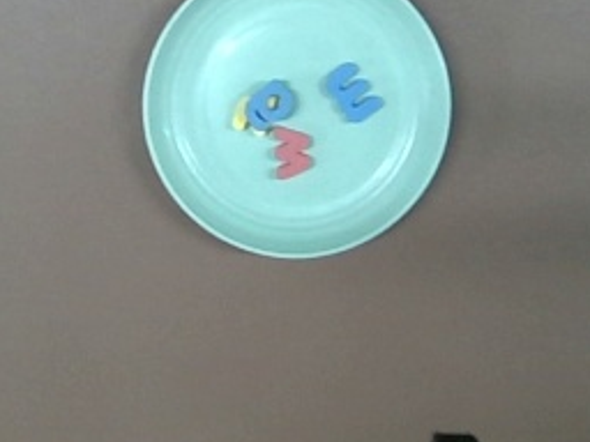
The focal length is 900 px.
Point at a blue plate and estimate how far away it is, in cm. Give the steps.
Location: (280, 17)
Edge pixels: (144, 105), (450, 105)
Apparent span = 450 − 144 = 306 px
True span ≈ 19.9 cm
Distance = focal length × true span ÷ apparent span = 900 × 19.9 ÷ 306 = 58.5 cm
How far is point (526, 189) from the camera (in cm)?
60.9
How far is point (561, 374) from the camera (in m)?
0.625
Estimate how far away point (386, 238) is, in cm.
61.7
